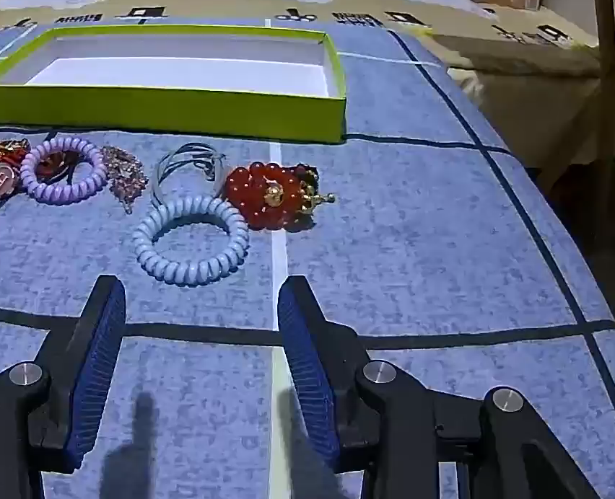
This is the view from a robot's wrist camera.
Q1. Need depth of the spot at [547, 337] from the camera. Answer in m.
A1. ~0.190 m.

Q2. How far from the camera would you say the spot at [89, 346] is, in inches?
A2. ~3.3 in.

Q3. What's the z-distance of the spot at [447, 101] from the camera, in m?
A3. ~0.366 m.

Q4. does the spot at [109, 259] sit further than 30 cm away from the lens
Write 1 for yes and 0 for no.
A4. 0

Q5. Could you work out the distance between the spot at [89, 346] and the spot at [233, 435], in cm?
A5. ~7.8 cm.

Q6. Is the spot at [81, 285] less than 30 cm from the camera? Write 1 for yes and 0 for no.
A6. 1

